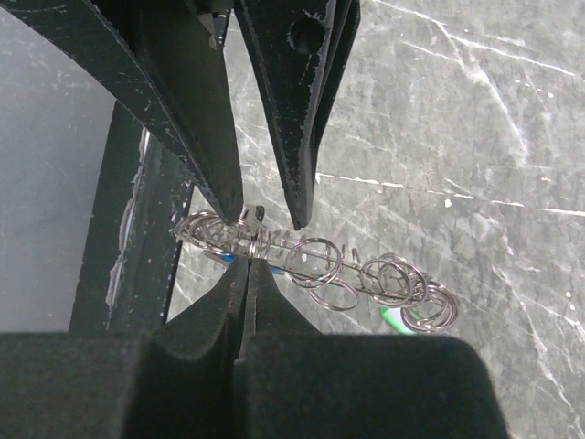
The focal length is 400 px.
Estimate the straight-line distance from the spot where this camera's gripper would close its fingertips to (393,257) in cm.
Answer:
24.7

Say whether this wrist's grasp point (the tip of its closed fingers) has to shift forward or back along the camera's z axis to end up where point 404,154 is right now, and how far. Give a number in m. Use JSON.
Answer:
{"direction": "forward", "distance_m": 0.237}

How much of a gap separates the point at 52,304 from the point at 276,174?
30.7cm

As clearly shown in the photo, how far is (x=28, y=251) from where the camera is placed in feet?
1.515

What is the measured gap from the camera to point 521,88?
14.56 inches

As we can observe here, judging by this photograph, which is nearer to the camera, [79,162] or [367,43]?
[367,43]

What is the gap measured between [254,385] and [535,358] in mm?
396

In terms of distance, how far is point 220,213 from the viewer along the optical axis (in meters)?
0.144

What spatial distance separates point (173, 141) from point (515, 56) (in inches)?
14.66

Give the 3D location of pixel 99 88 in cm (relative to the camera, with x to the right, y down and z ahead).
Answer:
(-23.3, -15.8, 45.8)

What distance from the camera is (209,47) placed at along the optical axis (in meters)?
0.130

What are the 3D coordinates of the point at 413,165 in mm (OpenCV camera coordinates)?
(114, -51, 383)

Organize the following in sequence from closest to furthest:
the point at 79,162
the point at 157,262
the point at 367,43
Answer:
the point at 367,43, the point at 157,262, the point at 79,162

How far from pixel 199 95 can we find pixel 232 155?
3.2 cm

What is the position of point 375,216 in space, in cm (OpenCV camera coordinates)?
(7.8, -0.3, 38.6)

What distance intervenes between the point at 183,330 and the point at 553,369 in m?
0.376

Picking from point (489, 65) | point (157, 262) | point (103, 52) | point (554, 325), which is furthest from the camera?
point (157, 262)

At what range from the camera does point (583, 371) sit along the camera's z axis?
34.4 cm

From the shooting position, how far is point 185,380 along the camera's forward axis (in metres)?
0.045

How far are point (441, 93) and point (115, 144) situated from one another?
353 mm

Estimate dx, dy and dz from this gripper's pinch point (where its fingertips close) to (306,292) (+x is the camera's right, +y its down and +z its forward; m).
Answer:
(0.029, 0.053, 0.244)

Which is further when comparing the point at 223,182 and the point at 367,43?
the point at 367,43

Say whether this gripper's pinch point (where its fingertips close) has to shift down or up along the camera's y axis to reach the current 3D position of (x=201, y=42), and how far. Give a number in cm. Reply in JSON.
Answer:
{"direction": "up", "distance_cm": 7.4}

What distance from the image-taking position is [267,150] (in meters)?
0.414

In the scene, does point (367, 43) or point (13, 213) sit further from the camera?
point (13, 213)

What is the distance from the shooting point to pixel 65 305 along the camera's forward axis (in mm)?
445

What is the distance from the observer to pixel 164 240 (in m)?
0.427
